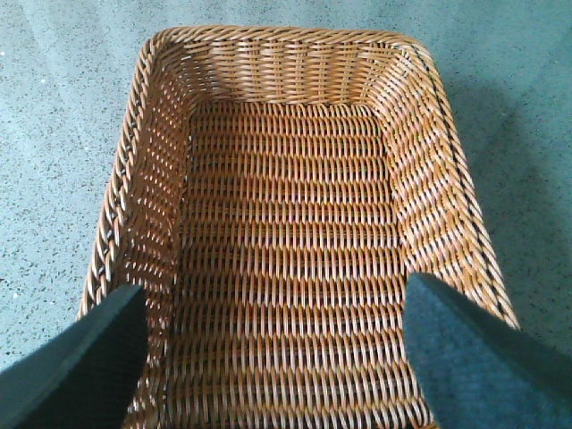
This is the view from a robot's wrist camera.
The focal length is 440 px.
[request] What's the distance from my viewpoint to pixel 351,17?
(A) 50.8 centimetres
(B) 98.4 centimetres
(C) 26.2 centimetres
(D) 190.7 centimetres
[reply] A
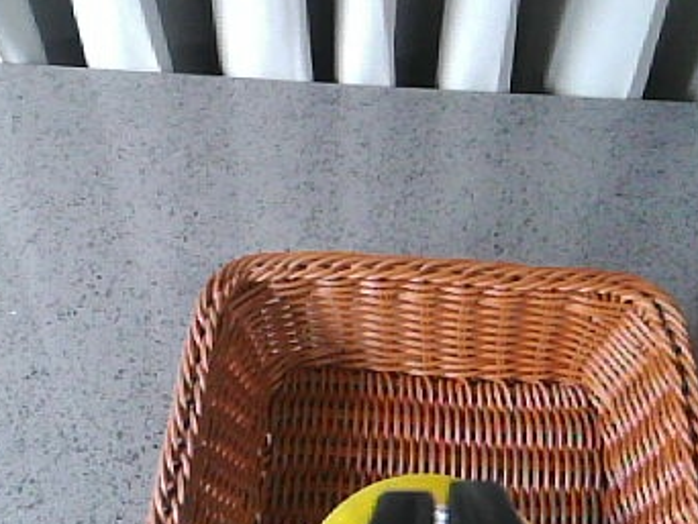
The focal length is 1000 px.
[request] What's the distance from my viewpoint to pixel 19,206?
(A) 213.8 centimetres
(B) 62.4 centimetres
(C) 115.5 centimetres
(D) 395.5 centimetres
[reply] B
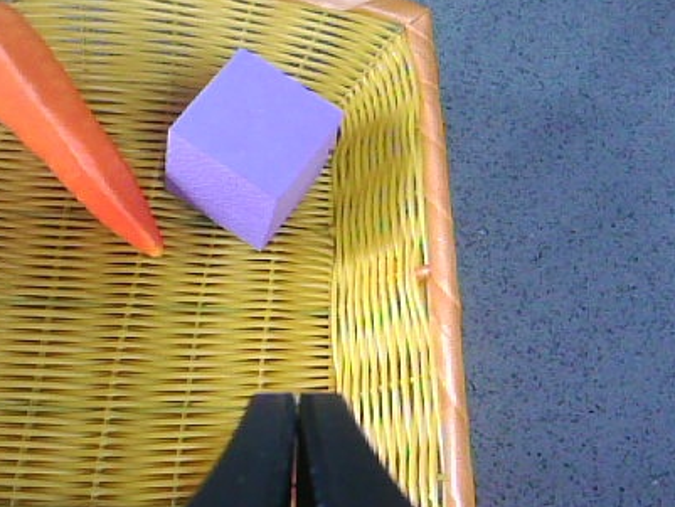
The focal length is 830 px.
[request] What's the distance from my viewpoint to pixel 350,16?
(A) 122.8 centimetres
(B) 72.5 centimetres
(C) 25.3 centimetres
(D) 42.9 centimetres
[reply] D
